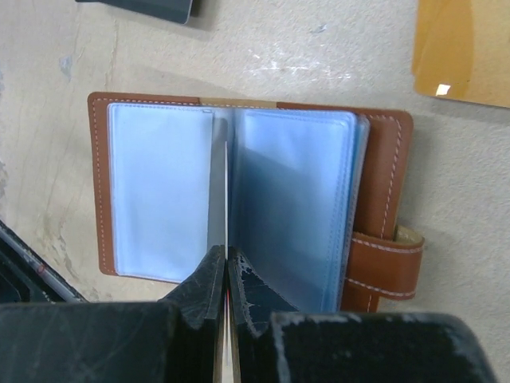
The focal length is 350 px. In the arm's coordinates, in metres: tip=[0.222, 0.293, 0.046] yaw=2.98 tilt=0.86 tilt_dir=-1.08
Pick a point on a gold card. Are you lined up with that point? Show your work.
Gold card: pixel (489, 41)
Spot straight below the gripper: (270, 237)
Offset right in the picture ~ 0.084 m
Offset up in the picture ~ 0.081 m
Picture right, in the arm's axes = (cos(yaw), sin(yaw)) = (cos(2.98), sin(2.98)) = (-0.987, 0.161)
Picture up, in the arm's axes = (-sin(yaw), cos(yaw)) = (-0.161, -0.987)
Move = offset right * picture right + offset up * picture up = 0.084 * (-0.987, 0.161) + 0.081 * (-0.161, -0.987) = (-0.096, -0.066) m
Target = tip + move = (0.222, 0.293) + (-0.096, -0.066) = (0.126, 0.227) m
Distance to move = sqrt((-0.096)**2 + (-0.066)**2) = 0.116 m
Lined up (within 0.02 m)? 0.116 >= 0.02, so no
